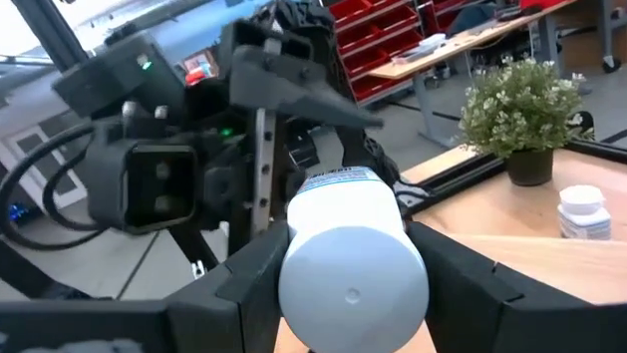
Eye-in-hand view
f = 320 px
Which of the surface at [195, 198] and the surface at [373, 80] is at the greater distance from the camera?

The surface at [373, 80].

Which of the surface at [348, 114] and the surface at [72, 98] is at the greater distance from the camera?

The surface at [72, 98].

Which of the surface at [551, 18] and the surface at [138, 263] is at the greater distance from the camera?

The surface at [138, 263].

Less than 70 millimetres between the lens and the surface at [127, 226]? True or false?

False.

